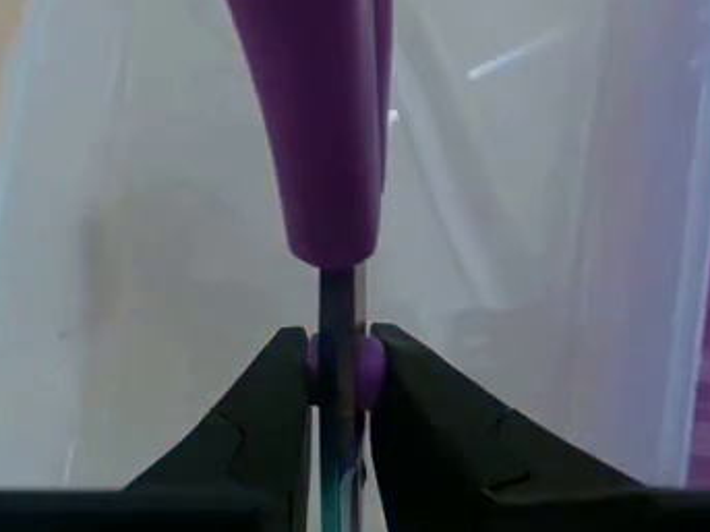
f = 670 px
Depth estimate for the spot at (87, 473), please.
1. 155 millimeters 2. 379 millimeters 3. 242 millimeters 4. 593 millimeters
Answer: 1.
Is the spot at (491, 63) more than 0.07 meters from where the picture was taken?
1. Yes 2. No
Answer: 1.
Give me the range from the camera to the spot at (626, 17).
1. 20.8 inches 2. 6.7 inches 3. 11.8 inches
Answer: 2.
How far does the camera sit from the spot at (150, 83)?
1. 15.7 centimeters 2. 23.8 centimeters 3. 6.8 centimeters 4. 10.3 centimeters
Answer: 1.
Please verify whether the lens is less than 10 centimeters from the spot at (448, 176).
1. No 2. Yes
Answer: 1.
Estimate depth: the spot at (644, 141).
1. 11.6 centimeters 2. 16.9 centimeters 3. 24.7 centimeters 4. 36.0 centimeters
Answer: 2.
